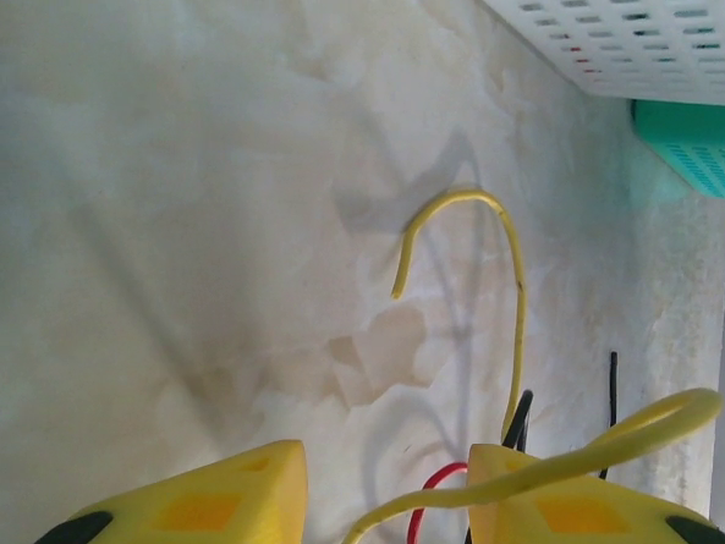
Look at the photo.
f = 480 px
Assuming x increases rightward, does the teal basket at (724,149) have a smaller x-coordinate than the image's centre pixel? no
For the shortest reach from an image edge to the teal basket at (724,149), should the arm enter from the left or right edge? right
